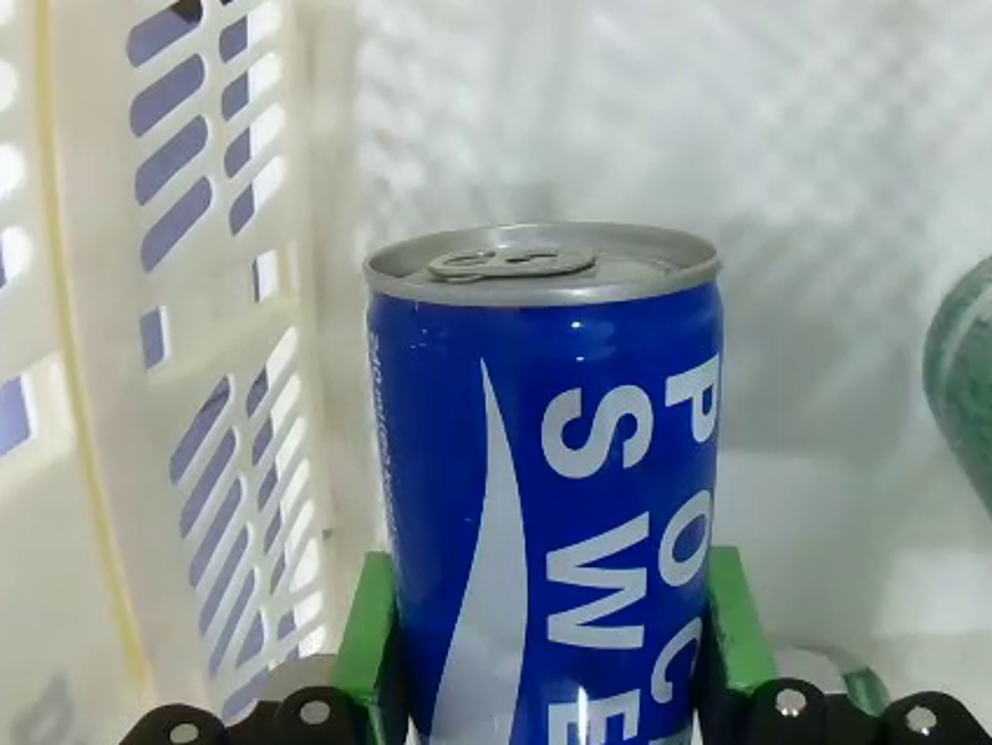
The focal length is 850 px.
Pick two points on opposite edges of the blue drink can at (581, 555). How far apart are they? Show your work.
Real size ≈ 4.4 cm
Edge pixels: (395, 563), (705, 550)
Size in the image = √((705 − 395)² + (563 − 550)²) = 310 px
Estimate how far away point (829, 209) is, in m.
0.170
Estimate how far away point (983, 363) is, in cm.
13.9
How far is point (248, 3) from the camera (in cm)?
15.6
